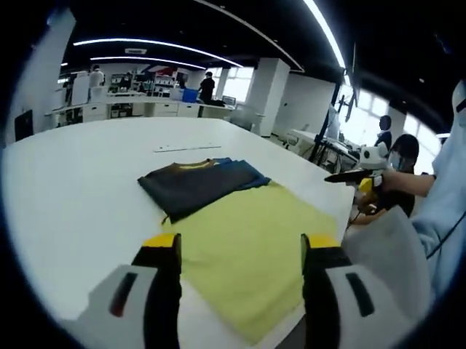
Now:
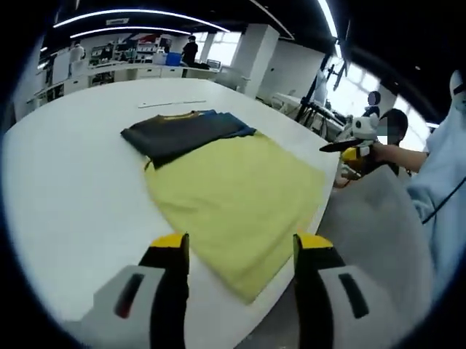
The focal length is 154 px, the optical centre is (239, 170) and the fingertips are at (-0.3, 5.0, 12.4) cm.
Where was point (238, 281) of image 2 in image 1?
[245, 327]
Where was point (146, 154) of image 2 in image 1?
[163, 208]
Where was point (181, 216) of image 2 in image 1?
[195, 271]
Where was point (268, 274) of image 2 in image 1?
[273, 321]
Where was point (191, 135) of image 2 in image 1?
[207, 188]
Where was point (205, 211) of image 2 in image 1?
[218, 267]
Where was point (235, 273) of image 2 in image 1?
[243, 321]
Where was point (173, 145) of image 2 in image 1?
[189, 199]
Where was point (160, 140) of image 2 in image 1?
[176, 194]
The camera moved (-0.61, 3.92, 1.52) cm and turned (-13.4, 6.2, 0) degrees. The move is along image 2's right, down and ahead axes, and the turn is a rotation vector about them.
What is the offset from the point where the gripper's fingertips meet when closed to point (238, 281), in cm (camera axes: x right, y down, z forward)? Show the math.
Match in image 1: (245, 327)
Lens distortion: too large to triangulate
Depth ≈ 13.7 cm
Right of the camera ≈ -0.2 cm
Down from the camera ≈ 12.3 cm
From the fingertips = (right, down, depth) - fingertips = (-0.2, 12.3, 13.7) - (-0.3, 5.0, 12.4) = (0.1, 7.3, 1.3) cm
Between the fingers? no
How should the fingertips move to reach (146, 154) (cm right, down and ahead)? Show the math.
Match in image 1: (163, 208)
Lens distortion: too large to triangulate
Depth ≈ 22.8 cm
Right of the camera ≈ -16.0 cm
Down from the camera ≈ -2.7 cm
From the fingertips = (right, down, depth) - fingertips = (-16.0, -2.7, 22.8) - (-0.3, 5.0, 12.4) = (-15.7, -7.7, 10.4) cm
Between the fingers? no
